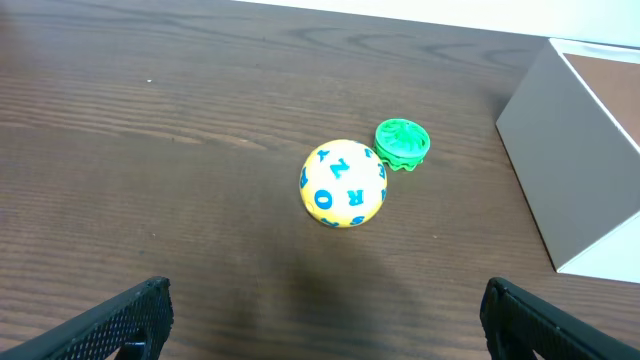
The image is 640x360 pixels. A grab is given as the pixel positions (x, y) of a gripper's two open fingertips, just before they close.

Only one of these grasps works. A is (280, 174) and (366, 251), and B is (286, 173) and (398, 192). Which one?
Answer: B

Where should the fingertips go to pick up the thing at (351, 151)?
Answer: [[297, 160], [390, 224]]

